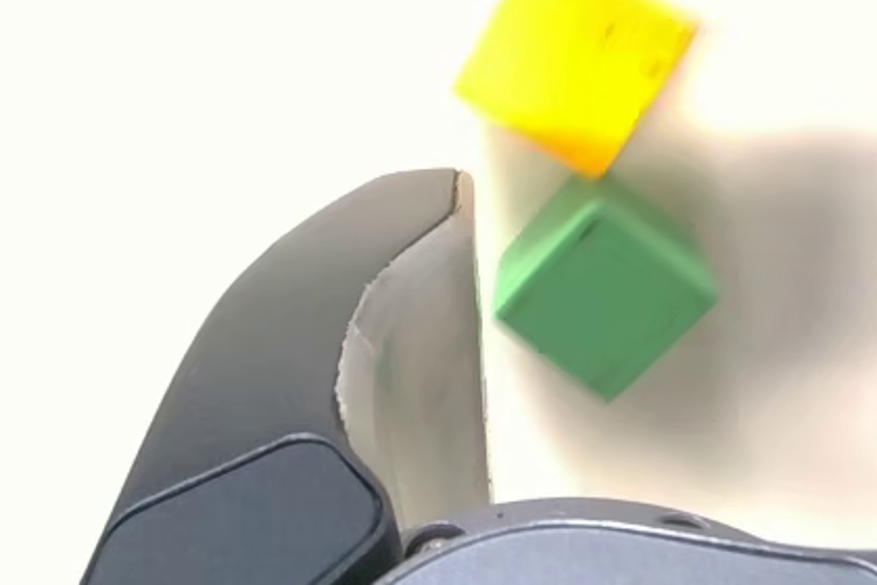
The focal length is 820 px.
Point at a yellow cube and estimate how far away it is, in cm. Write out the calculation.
Position in the image: (581, 49)
Edges: (498, 10), (648, 104)
Apparent span = √((648 - 498)² + (104 - 10)²) = 177 px
Actual span ≈ 3.9 cm
Depth = focal length × actual span / apparent span = 820 × 3.9 / 177 = 18.1 cm
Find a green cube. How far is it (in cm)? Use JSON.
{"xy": [604, 283], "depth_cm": 19.9}
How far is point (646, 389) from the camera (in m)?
0.253
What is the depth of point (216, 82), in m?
0.229
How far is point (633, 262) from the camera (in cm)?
19.6
